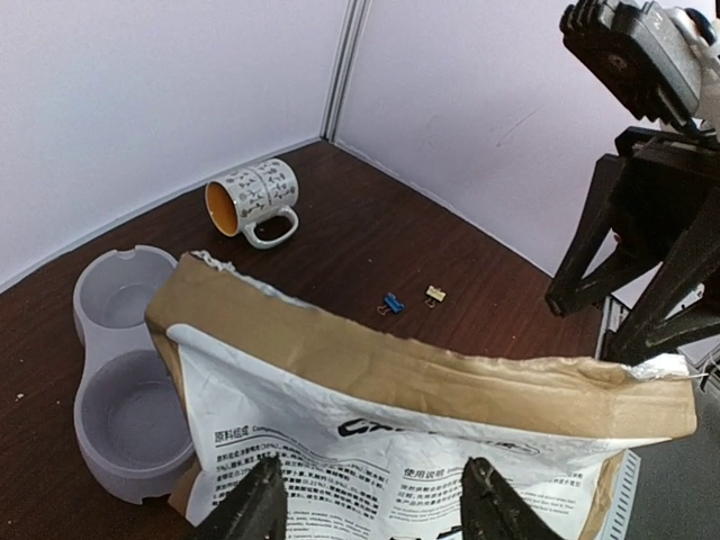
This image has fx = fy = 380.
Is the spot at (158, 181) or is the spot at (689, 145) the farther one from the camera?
The spot at (158, 181).
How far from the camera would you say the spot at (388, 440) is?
14.8 centimetres.
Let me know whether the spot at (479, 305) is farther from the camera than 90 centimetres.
No.
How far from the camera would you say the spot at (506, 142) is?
65.0 centimetres.
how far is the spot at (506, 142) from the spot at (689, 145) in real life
57.9 centimetres.
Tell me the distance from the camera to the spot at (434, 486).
15.7 centimetres.
